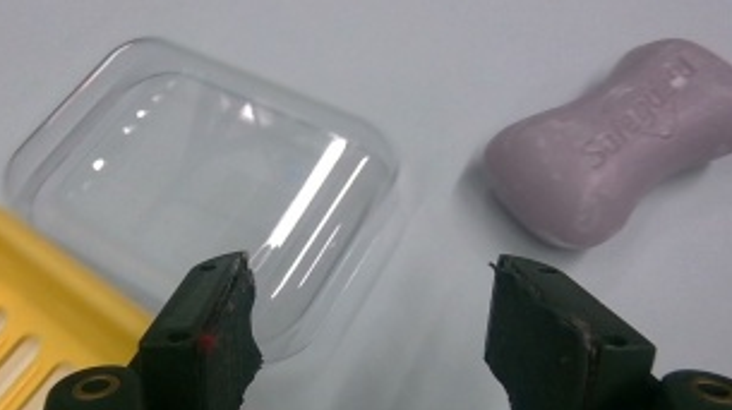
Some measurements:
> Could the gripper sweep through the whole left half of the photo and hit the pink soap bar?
No.
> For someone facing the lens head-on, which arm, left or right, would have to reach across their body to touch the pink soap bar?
Right.
